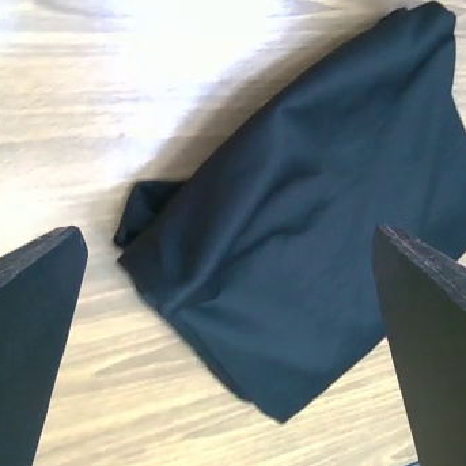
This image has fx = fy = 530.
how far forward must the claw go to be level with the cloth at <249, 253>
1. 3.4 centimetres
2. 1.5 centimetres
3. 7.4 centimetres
3.
